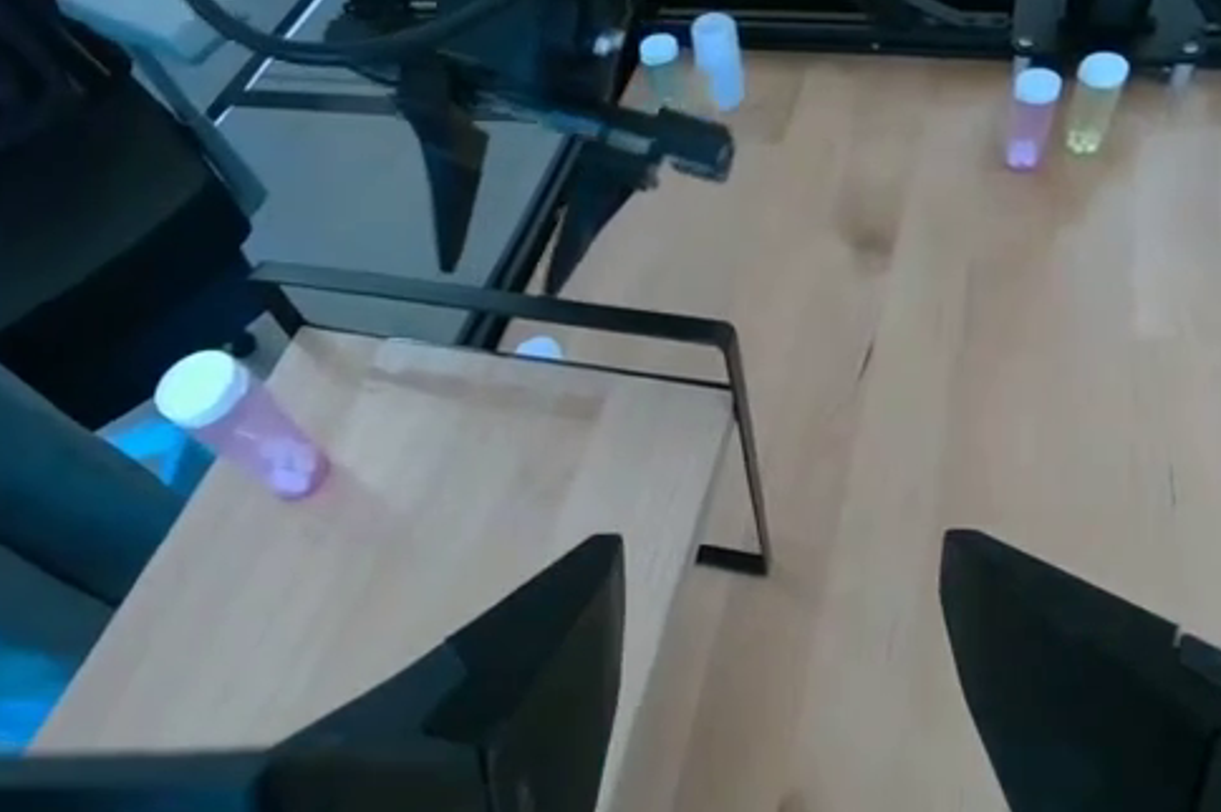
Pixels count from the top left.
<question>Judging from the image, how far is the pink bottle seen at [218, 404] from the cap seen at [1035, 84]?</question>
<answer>Looks like 478 mm.</answer>
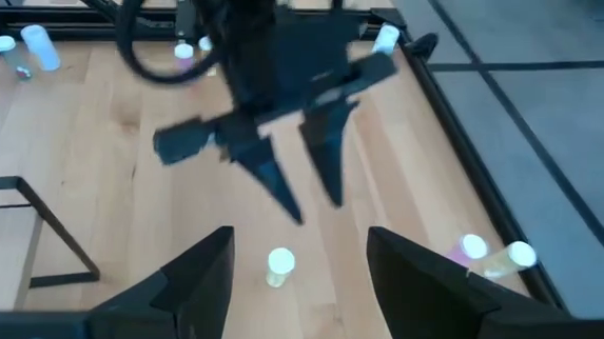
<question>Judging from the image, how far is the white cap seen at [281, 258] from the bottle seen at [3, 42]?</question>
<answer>Looks like 512 mm.</answer>
